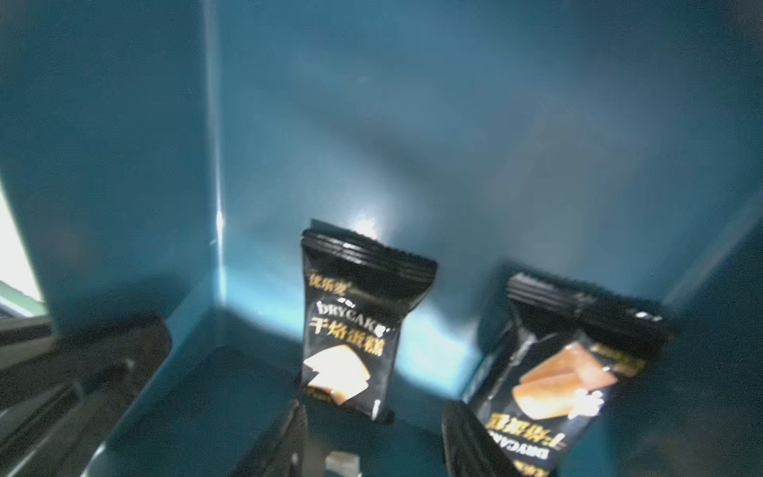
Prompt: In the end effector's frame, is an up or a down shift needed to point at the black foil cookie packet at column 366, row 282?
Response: Up

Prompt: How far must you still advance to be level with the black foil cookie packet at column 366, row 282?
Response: Approx. 1.1 in

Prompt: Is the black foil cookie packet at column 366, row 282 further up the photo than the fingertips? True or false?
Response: True

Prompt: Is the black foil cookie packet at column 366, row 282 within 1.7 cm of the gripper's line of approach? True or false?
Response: False

